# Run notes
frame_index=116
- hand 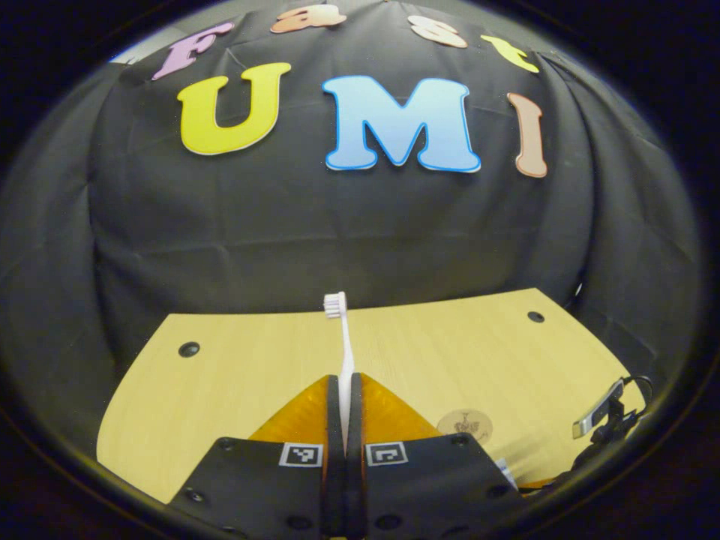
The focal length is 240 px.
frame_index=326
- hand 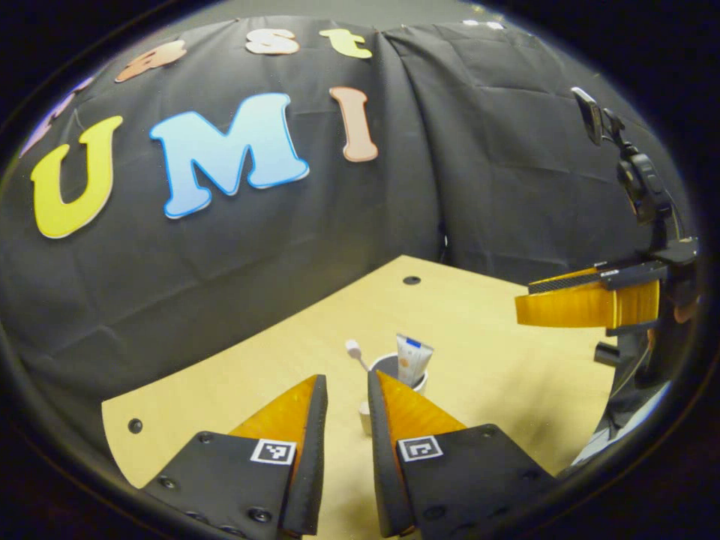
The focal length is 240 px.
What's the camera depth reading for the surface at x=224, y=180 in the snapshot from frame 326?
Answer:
46.1 cm
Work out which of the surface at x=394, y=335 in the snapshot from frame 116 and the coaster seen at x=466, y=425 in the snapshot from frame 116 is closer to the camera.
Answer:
The coaster seen at x=466, y=425 in the snapshot from frame 116
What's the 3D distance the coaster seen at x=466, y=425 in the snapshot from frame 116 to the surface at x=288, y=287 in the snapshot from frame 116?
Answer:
55.5 cm
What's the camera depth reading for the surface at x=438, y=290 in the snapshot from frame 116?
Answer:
65.7 cm
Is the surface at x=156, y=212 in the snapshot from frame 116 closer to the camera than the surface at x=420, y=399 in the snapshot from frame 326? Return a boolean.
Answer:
False
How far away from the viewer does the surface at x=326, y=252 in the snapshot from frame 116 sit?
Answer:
59.5 cm
